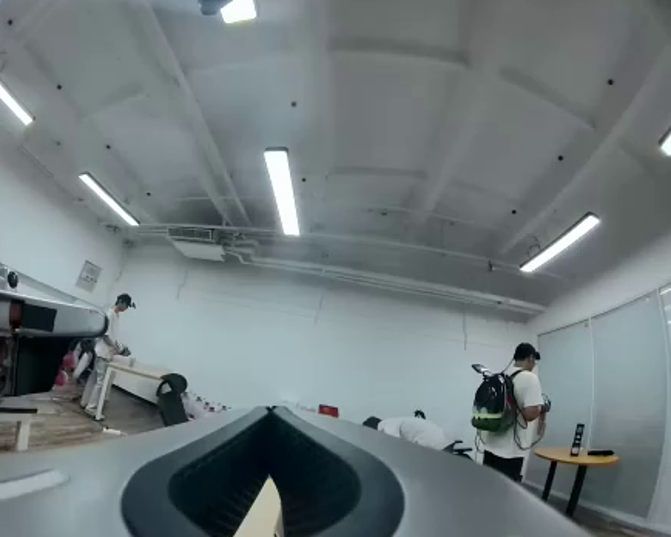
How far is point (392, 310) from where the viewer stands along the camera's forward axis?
3837 millimetres

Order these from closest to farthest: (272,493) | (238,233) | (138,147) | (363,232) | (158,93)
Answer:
(272,493) < (158,93) < (138,147) < (238,233) < (363,232)

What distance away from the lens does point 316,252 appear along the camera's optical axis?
13.545 ft

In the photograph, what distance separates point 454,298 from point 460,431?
6.737ft

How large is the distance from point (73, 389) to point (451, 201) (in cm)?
644.5

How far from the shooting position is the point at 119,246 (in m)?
3.760

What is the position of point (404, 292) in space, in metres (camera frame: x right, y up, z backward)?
(1.182, -0.387, -4.002)

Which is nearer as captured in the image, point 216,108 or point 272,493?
point 272,493

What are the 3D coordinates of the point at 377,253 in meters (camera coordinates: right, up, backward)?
(0.734, 0.261, -4.212)

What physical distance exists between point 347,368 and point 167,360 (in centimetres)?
307.3

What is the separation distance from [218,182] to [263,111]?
4.316 feet

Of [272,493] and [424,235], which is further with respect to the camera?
[424,235]

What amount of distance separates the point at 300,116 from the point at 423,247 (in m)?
2.169

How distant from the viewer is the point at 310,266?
11.195 ft

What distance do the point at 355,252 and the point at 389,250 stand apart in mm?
608

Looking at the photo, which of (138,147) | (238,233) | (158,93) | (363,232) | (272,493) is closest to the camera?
(272,493)

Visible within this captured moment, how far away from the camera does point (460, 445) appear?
2.901 m

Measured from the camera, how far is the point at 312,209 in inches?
148.26

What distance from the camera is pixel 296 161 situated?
293.3 cm

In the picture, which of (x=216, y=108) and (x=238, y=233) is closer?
(x=216, y=108)

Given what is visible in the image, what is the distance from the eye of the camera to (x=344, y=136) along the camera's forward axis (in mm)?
2642

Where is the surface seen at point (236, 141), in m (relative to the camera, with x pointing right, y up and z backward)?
(-1.144, 1.632, -2.581)

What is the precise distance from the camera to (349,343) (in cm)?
353.2
